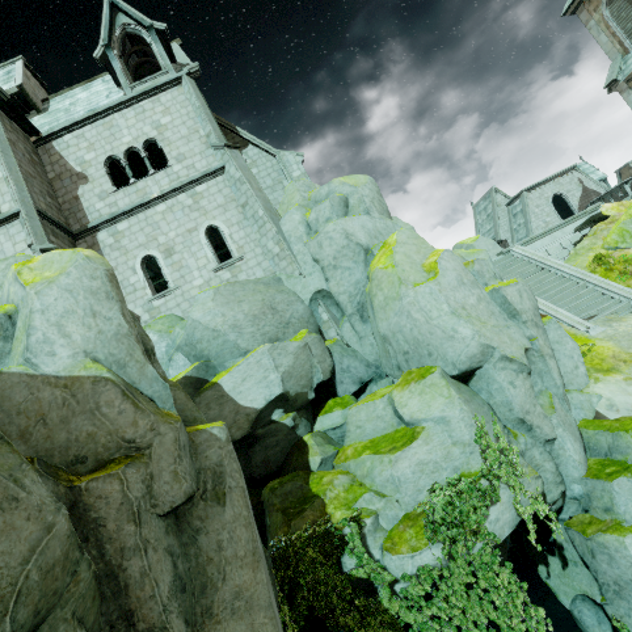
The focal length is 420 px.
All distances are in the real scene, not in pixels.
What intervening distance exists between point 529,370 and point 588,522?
4.39m

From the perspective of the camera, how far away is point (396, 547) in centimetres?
961

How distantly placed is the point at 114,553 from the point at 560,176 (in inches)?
2024

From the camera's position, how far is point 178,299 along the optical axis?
17743 mm

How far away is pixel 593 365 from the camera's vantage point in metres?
15.0

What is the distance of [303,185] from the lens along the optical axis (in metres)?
18.4

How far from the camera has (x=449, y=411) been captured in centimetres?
1111

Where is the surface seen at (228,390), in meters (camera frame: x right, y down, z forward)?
(-2.79, 2.31, 13.11)

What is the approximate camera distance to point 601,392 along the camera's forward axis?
45.3 feet

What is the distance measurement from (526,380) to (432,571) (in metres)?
5.62

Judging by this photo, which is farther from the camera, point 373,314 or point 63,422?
point 373,314

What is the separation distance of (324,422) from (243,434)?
9.76 ft

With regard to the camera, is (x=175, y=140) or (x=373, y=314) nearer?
(x=373, y=314)

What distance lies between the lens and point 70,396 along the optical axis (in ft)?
19.8

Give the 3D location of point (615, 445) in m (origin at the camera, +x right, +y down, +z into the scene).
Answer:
(8.09, 3.49, 12.11)

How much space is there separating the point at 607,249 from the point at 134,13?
26.1 m

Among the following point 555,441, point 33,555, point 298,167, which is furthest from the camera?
point 298,167

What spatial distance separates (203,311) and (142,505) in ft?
30.4

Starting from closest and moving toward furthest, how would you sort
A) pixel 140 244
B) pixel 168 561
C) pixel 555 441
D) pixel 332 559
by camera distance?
1. pixel 168 561
2. pixel 332 559
3. pixel 555 441
4. pixel 140 244

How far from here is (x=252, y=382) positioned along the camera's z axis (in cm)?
1303

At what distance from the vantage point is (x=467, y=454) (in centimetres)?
1079

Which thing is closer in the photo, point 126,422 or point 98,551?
point 98,551

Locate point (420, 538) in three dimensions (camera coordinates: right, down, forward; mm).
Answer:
(2260, 4890, 9577)
